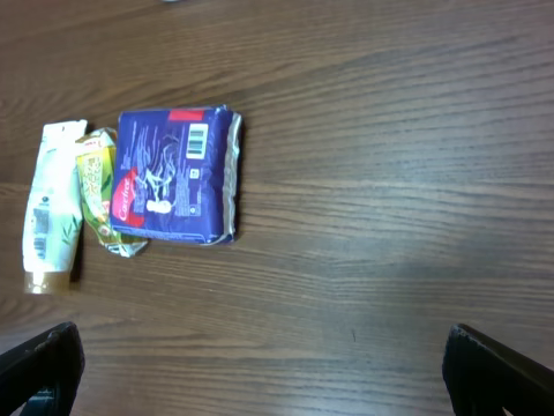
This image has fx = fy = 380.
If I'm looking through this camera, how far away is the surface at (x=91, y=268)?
456 mm

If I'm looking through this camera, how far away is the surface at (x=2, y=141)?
523 mm

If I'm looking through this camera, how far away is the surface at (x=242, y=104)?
396 mm

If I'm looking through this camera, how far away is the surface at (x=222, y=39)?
409 mm

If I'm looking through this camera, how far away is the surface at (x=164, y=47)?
434 mm

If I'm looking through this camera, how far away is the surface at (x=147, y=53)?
442 mm

